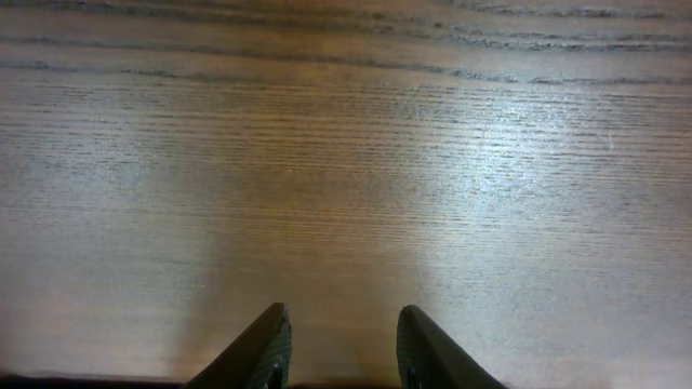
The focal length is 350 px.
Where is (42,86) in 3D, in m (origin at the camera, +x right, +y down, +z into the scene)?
(-0.104, -0.037, 0.120)

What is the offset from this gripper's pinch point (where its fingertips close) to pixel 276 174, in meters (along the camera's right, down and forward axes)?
(-0.027, -0.043, 0.050)

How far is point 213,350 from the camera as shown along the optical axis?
276 mm

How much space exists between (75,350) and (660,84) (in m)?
0.400

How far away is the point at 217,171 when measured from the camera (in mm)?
144

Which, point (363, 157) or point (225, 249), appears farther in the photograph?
point (225, 249)

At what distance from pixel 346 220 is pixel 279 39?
85 mm

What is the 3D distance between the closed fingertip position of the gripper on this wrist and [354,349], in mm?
191

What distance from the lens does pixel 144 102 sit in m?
0.123

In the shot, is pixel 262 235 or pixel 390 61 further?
pixel 262 235

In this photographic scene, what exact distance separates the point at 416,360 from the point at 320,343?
201 millimetres

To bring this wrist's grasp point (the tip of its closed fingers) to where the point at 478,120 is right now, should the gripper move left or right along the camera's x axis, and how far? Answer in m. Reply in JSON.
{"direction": "right", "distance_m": 0.048}

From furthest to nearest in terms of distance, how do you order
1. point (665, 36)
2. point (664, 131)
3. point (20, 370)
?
point (20, 370)
point (664, 131)
point (665, 36)

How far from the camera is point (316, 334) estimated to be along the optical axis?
248mm

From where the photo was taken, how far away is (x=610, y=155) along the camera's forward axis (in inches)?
5.24

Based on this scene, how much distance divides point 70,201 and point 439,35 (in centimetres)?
17.1

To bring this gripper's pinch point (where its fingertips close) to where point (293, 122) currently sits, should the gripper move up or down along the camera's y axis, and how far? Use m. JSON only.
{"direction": "up", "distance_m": 0.060}

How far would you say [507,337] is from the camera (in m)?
0.245

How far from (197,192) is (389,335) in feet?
0.549

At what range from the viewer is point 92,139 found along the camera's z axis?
135mm

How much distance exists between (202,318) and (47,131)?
0.497 ft

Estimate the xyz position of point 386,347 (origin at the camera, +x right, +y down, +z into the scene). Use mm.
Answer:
(33, 115, 261)

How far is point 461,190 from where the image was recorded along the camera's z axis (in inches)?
5.84

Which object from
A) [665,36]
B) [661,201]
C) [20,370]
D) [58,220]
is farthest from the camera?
[20,370]

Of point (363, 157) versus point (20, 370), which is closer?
point (363, 157)

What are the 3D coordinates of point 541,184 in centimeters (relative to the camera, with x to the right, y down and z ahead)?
(8.2, -0.4, 14.4)

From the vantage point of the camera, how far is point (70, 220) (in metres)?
0.170
